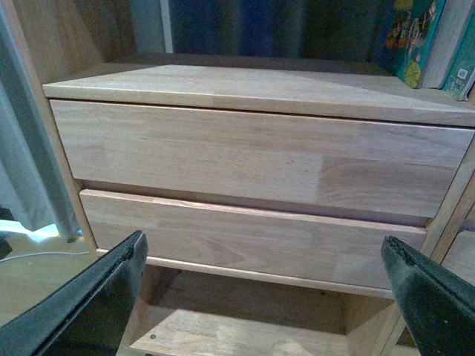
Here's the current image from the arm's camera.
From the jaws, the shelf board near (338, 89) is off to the right as seen in the photo.
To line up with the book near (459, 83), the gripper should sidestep right.
